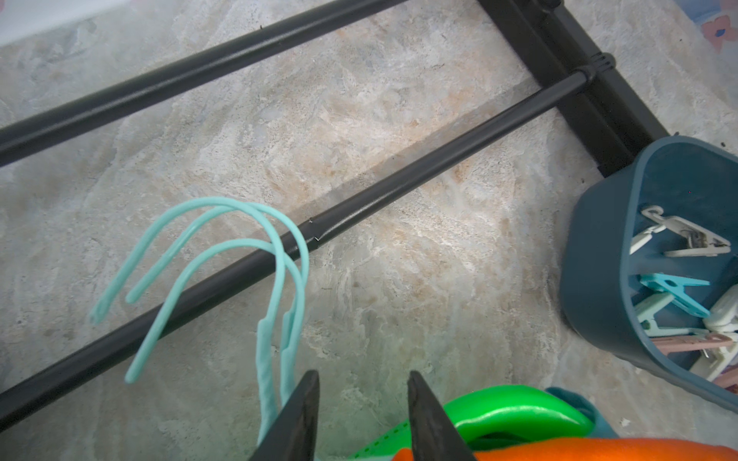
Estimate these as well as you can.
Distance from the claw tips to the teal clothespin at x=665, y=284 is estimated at 29cm.
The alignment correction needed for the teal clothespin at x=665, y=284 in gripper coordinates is 26cm right and 5cm down.
